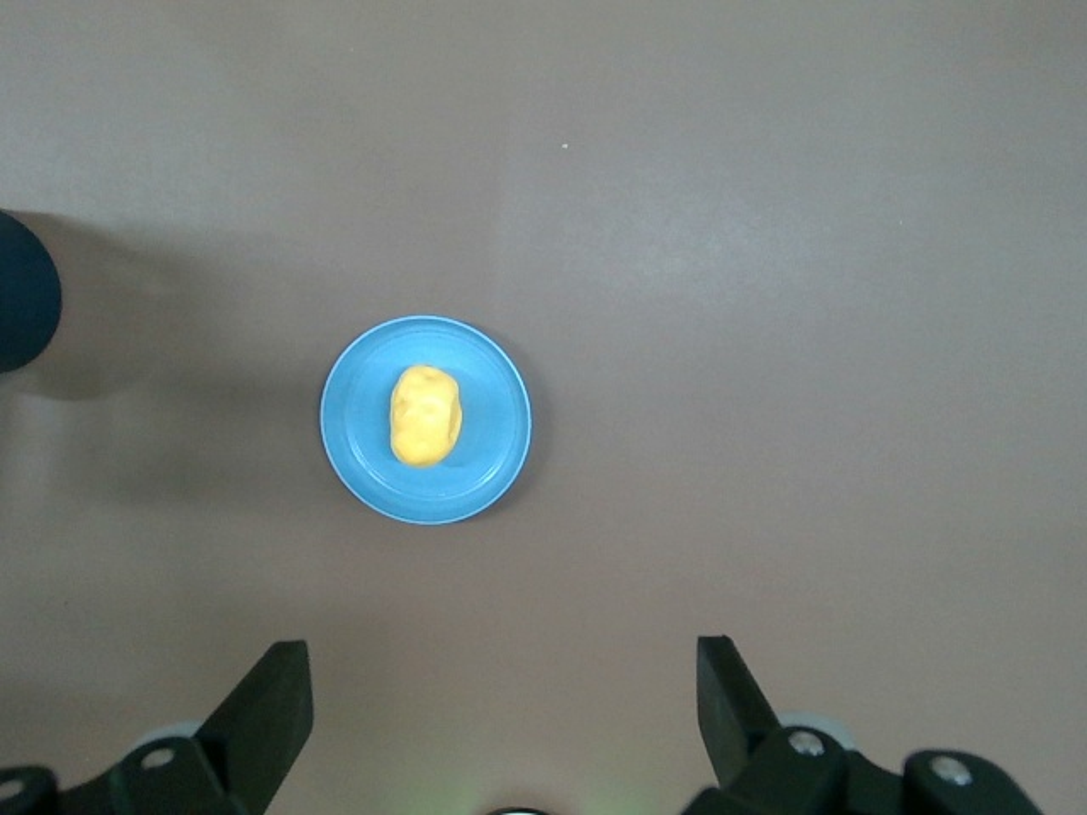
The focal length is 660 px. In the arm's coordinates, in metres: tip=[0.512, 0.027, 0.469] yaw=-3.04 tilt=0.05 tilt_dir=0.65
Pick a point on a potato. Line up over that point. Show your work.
Potato: pixel (427, 416)
Where the gripper would land: (554, 400)
Error right in the image: about -0.112 m
Error up in the image: about -0.008 m
Image right, in the arm's axes = (cos(yaw), sin(yaw)) = (cos(-3.04), sin(-3.04)) = (-0.995, -0.101)
Image up, in the arm's axes = (-sin(yaw), cos(yaw)) = (0.101, -0.995)
Move = error right * image right + error up * image up = -0.112 * (-0.995, -0.101) + (-0.008) * (0.101, -0.995) = (0.111, 0.019) m
New position = tip + move = (0.512, 0.027) + (0.111, 0.019) = (0.623, 0.046) m
Distance to move = sqrt(0.111^2 + 0.019^2) = 0.113 m
Lined up already (within 0.02 m)? 0.113 >= 0.02, so no
